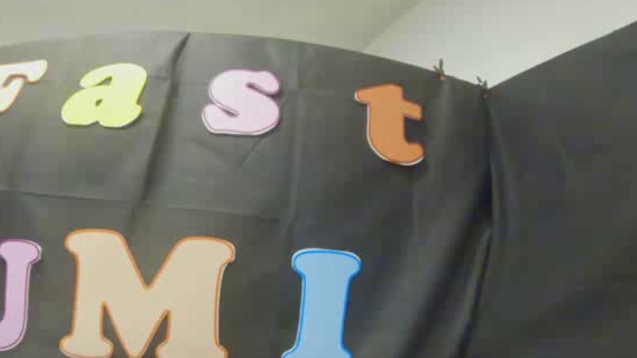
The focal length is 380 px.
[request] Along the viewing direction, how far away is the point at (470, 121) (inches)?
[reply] 44.6 inches
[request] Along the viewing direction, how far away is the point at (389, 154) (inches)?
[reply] 38.5 inches
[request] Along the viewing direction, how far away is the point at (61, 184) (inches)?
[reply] 27.5 inches
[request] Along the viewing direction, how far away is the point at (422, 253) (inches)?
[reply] 35.6 inches
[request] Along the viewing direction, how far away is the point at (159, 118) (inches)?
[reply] 33.0 inches
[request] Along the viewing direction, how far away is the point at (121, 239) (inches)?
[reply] 27.3 inches
